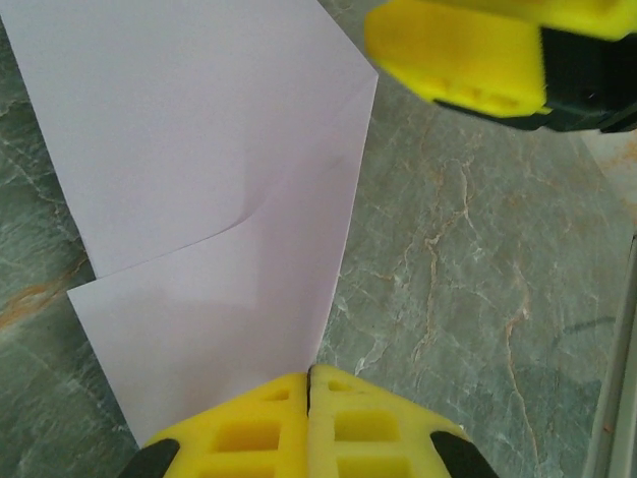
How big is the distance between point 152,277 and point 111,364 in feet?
0.08

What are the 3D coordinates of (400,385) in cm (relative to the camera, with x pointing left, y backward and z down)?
(-3.0, -14.9, 5.5)

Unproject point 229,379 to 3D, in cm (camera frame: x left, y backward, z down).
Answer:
(2.4, -10.9, 3.9)

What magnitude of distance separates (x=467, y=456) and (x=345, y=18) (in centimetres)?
22.8

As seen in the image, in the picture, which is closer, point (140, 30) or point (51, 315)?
point (51, 315)

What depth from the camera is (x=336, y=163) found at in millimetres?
174

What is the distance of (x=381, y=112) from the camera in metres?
0.21

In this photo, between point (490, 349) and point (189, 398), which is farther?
point (490, 349)

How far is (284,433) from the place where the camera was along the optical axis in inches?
2.52

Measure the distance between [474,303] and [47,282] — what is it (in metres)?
0.18

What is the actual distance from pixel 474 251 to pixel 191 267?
0.16 meters

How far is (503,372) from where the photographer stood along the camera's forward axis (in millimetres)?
193

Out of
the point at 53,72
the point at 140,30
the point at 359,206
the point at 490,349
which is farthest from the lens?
the point at 490,349

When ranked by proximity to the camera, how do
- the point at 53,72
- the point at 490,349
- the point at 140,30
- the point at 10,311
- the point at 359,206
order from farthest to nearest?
the point at 490,349, the point at 359,206, the point at 140,30, the point at 53,72, the point at 10,311

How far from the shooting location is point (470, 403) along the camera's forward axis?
17.0 cm

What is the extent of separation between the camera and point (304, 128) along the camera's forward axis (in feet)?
0.56

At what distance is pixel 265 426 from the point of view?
0.07 m

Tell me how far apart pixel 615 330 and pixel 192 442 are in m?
0.35

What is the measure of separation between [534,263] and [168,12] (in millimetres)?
247

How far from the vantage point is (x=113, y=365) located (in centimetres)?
9.4

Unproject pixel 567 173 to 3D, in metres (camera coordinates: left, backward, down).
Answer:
(-0.234, -0.378, -0.062)

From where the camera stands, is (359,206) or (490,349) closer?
(359,206)

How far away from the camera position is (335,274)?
0.15 m
